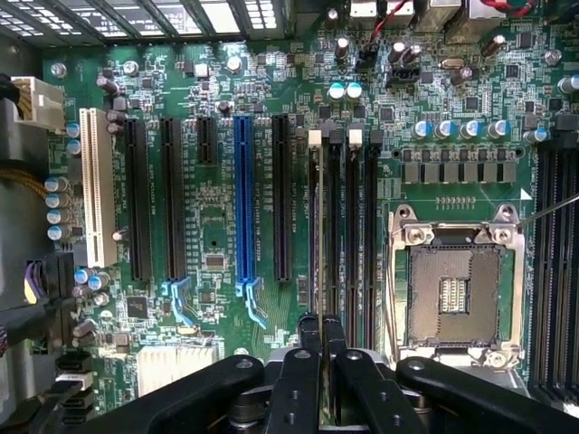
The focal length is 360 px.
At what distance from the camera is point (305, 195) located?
0.199 m

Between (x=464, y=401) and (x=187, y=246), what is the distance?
0.159 m

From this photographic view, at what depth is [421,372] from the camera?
0.323ft

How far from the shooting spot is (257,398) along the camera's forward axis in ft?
0.315

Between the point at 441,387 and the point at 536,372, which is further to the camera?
the point at 536,372

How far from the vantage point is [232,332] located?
8.20 inches

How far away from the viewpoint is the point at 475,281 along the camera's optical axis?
7.77 inches

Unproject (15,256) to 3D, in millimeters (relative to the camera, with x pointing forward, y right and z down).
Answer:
(189, -147, 19)

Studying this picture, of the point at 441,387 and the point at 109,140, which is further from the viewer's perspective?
the point at 109,140

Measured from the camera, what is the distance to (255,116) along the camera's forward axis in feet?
0.650

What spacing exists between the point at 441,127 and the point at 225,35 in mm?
125

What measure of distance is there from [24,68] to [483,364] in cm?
30.5

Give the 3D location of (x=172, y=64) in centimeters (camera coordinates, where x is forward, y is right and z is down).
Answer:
(19.8, -6.5, -8.7)

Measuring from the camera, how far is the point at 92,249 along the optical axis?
19.3 centimetres

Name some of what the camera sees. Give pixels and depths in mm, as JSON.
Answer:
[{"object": "empty processor socket", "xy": [453, 289], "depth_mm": 199}, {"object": "ram", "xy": [318, 235], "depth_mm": 197}]

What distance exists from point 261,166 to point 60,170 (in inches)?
4.62

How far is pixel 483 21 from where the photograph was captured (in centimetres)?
16.4
